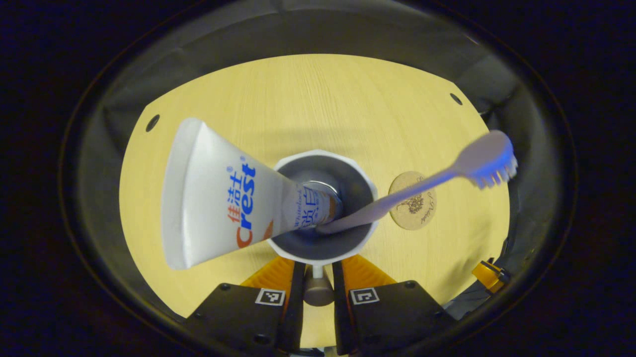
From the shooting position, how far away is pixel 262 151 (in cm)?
23.1

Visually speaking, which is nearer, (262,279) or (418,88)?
(262,279)

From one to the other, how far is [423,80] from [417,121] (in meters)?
0.26

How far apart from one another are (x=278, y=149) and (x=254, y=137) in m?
0.05

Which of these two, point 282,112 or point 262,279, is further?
point 282,112

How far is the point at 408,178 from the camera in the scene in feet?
0.77

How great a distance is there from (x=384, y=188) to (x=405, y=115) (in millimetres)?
189

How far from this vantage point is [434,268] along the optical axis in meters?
0.20

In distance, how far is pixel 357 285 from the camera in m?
0.07

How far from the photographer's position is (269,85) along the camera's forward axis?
0.27 meters

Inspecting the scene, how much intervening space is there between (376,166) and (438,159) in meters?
0.15

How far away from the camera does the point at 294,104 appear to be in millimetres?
256

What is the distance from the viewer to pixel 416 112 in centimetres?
27.4

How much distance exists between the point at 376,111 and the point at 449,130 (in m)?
0.21

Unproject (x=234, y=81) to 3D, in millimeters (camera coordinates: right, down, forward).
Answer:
(-200, -272, 271)

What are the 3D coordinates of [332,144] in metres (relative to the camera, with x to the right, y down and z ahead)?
(0.022, -0.065, 0.240)

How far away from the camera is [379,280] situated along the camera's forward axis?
0.257 ft

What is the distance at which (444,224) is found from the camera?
0.22 meters

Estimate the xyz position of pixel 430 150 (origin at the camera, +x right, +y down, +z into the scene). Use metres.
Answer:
(0.221, -0.069, 0.252)

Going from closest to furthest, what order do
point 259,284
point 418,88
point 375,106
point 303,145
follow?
point 259,284 → point 303,145 → point 375,106 → point 418,88

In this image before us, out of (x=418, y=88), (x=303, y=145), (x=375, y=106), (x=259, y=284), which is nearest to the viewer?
(x=259, y=284)

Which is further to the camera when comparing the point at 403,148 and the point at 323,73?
the point at 323,73

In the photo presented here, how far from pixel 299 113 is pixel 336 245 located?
239mm
